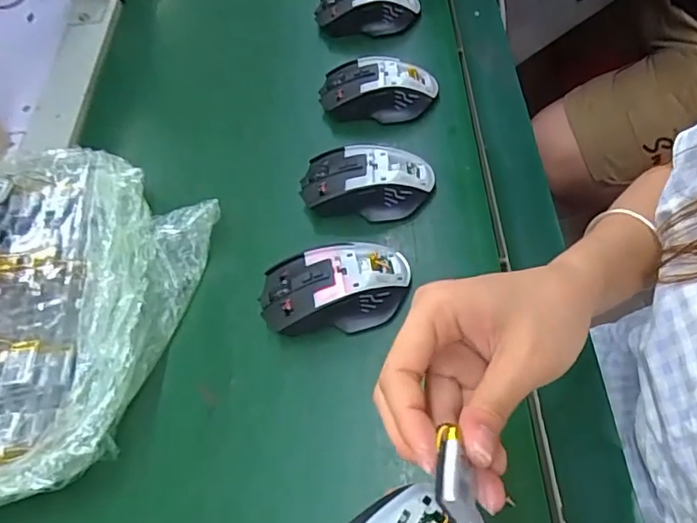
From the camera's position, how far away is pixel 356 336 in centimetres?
43.2

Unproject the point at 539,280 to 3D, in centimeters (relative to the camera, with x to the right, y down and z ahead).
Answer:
(9.2, 0.9, 24.9)

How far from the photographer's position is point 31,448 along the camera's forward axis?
38.9 centimetres

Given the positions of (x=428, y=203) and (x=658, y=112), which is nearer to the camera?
(x=428, y=203)

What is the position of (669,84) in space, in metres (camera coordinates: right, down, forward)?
(0.468, -0.260, 0.720)

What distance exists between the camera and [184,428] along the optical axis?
0.426 meters

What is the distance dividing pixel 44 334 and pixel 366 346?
235 millimetres

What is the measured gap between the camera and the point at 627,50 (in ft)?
2.674

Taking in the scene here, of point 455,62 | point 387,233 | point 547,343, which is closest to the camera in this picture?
point 547,343

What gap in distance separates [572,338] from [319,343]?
0.234 metres

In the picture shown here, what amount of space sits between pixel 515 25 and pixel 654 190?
0.439 m

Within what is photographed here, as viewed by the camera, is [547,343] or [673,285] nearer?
[547,343]

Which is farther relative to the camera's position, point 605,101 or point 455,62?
point 605,101

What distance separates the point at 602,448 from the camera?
13.72 inches

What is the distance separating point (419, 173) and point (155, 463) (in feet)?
1.008

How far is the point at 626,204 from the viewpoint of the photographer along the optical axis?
0.389 metres

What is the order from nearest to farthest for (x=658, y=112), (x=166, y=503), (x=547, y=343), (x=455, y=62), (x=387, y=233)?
(x=547, y=343), (x=166, y=503), (x=387, y=233), (x=455, y=62), (x=658, y=112)

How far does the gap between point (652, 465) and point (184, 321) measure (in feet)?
1.199

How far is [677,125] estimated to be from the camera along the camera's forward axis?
707mm

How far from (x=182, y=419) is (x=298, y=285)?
4.93 inches

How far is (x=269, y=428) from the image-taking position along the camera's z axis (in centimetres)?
41.3

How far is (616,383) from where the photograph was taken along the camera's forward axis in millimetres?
426

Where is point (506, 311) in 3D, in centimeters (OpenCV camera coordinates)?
(7.0, 2.2, 23.2)
